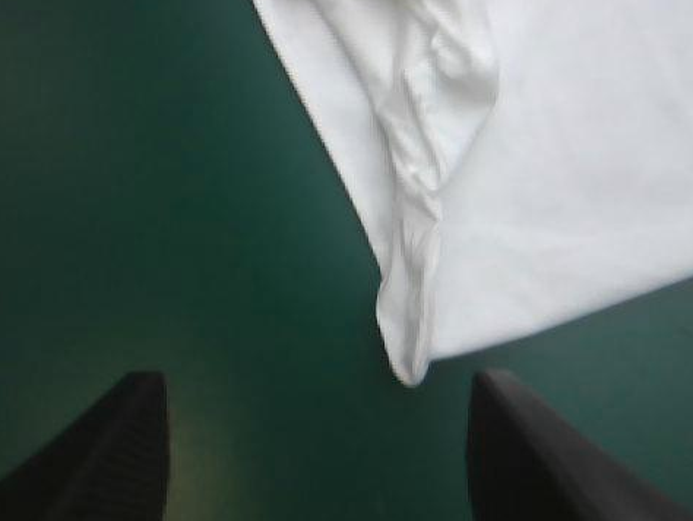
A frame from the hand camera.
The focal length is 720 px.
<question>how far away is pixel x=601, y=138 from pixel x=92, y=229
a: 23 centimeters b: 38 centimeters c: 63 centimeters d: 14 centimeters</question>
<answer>a</answer>
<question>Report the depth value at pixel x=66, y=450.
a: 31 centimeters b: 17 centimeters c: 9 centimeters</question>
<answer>c</answer>
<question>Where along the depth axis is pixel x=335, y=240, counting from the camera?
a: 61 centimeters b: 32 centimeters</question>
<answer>b</answer>
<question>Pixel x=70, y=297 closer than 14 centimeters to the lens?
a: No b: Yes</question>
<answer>a</answer>
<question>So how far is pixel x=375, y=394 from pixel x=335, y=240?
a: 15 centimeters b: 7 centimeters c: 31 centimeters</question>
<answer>b</answer>
